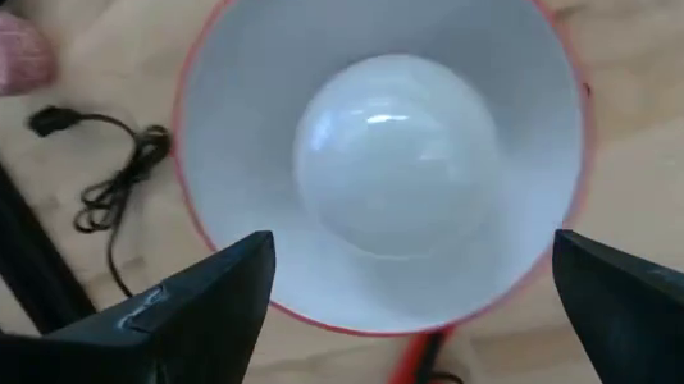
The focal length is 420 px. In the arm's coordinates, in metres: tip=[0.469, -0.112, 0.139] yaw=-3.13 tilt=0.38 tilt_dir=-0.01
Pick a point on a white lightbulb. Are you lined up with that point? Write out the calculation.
White lightbulb: at (393, 155)
Spot straight below the gripper: (421, 235)
Offset right in the picture ≈ -0.008 m
Offset up in the picture ≈ 0.022 m
Picture right, in the arm's axes = (cos(yaw), sin(yaw)) = (cos(-3.13), sin(-3.13)) = (-1.000, -0.012)
Picture up, in the arm's axes = (-sin(yaw), cos(yaw)) = (0.012, -1.000)
Move = offset right × picture right + offset up × picture up = -0.008 × (-1.000, -0.012) + 0.022 × (0.012, -1.000) = (0.008, -0.022) m
Target = tip + move = (0.469, -0.112) + (0.008, -0.022) = (0.477, -0.134) m
Distance to move = √(0.008² + (-0.022)²) = 0.023 m
Lined up (within 0.02 m)? 0.023 ≥ 0.02, so no
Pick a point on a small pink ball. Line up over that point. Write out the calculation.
Small pink ball: at (4, 50)
Spot straight below the gripper: (421, 235)
Offset right in the picture ≈ -0.351 m
Offset up in the picture ≈ 0.038 m
Picture right, in the arm's axes = (cos(yaw), sin(yaw)) = (cos(-3.13), sin(-3.13)) = (-1.000, -0.012)
Picture up, in the arm's axes = (-sin(yaw), cos(yaw)) = (0.012, -1.000)
Move = offset right × picture right + offset up × picture up = -0.351 × (-1.000, -0.012) + 0.038 × (0.012, -1.000) = (0.351, -0.034) m
Target = tip + move = (0.469, -0.112) + (0.351, -0.034) = (0.820, -0.146) m
Distance to move = √(0.351² + (-0.034)²) = 0.353 m
Already lined up (within 0.02 m)? 0.353 ≥ 0.02, so no
